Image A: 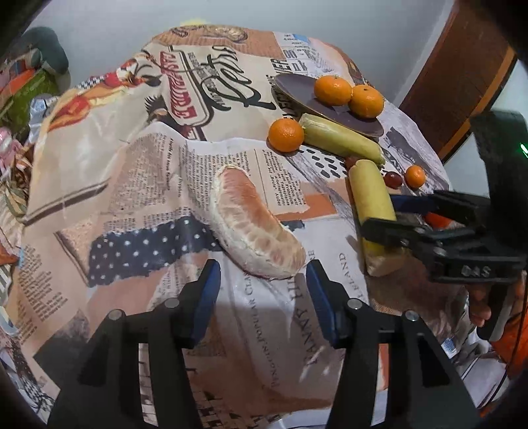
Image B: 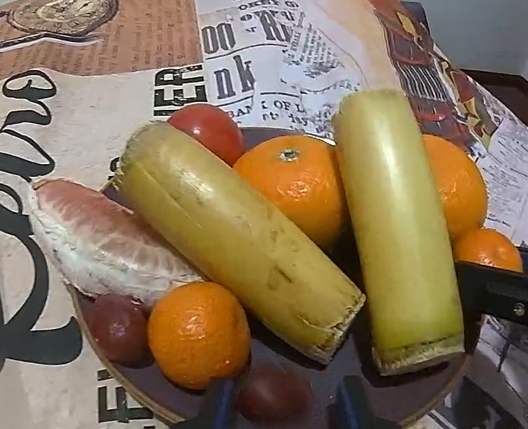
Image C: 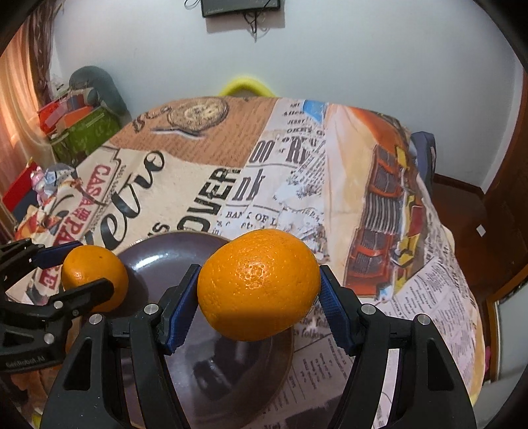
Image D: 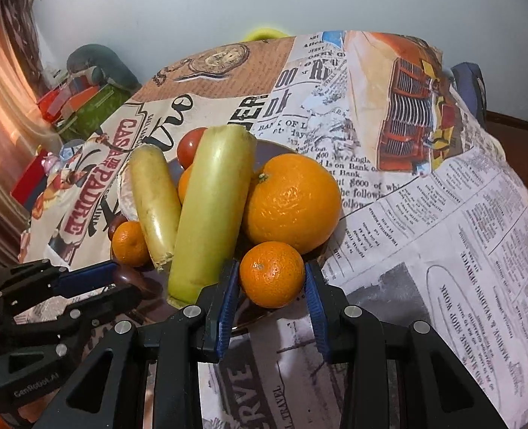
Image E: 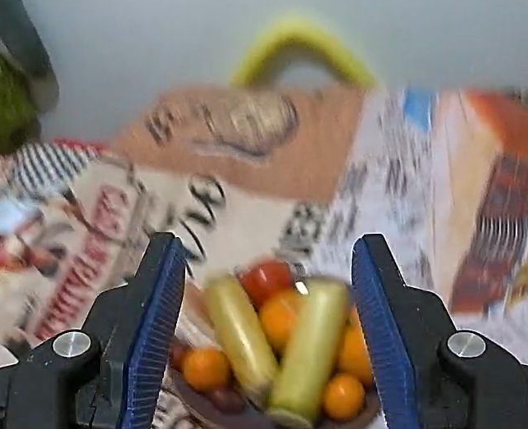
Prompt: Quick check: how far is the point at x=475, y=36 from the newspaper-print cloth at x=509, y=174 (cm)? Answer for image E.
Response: 91.2 cm

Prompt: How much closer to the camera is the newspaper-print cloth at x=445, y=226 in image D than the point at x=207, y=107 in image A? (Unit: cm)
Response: 9.0 cm

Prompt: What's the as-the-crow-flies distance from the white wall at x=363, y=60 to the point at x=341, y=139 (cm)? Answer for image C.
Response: 92.0 cm

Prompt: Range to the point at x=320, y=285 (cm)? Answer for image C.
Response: 9.5 cm

